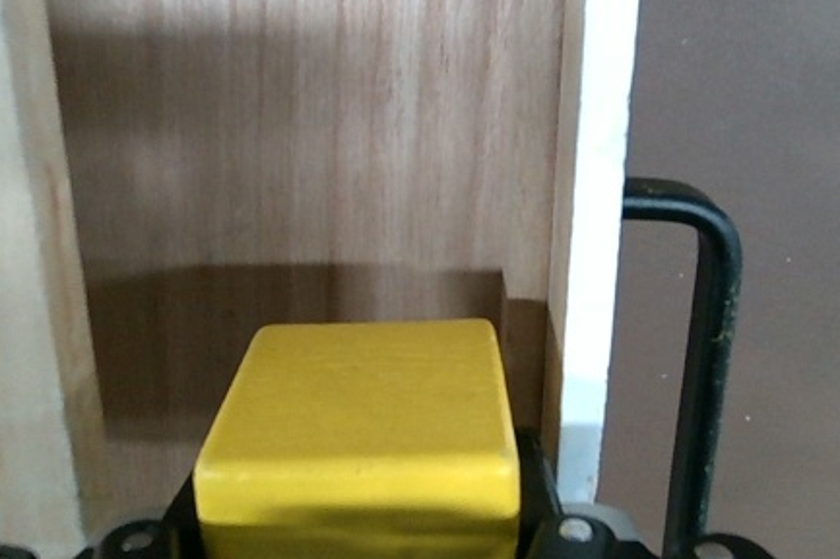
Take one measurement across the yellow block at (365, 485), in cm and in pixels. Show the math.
Physical size ≈ 5.1 cm
Edge pixels: (193, 485), (518, 485)
Size in the image = 518 - 193 = 325 px
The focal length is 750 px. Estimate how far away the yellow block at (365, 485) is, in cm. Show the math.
Depth = focal length × physical size / size in the image = 750 × 5.1 / 325 = 11.8 cm
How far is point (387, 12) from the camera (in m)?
0.181
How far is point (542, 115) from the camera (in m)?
0.169
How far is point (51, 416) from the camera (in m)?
0.135
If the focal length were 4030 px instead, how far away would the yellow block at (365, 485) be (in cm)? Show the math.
Depth = focal length × physical size / size in the image = 4030 × 5.1 / 325 = 63.2 cm
